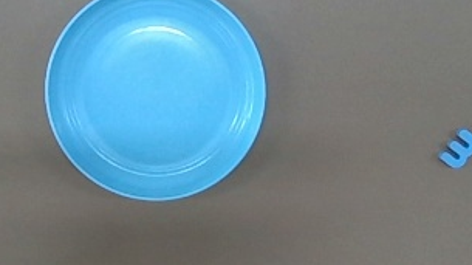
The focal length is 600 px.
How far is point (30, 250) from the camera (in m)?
0.589
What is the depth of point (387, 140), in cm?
57.7
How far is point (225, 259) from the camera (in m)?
0.595
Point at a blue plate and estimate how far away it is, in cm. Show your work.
Location: (157, 76)
Edge pixels: (45, 90), (265, 90)
Apparent span = 265 - 45 = 220 px
Actual span ~ 19.7 cm
Depth = focal length * actual span / apparent span = 600 * 19.7 / 220 = 53.7 cm
